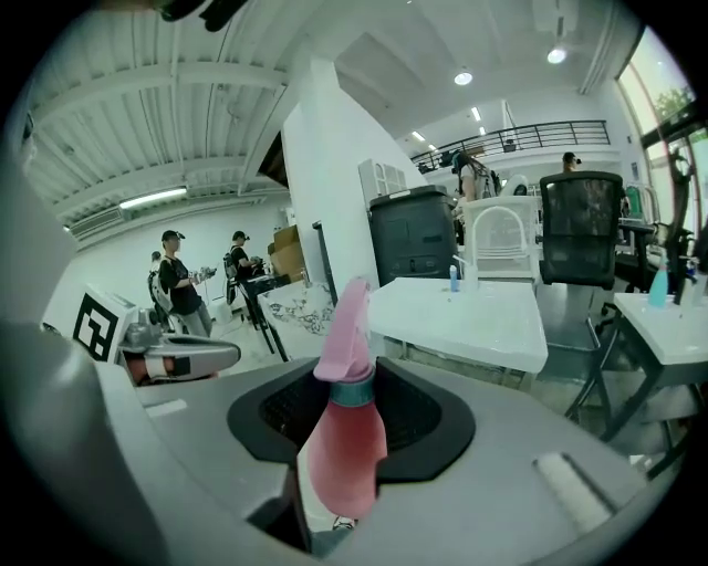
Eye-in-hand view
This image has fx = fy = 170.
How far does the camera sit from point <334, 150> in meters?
0.89 metres

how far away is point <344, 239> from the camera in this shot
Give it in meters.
0.99 metres

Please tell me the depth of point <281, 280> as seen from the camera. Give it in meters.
1.84 metres

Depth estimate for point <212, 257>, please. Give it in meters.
3.13 metres

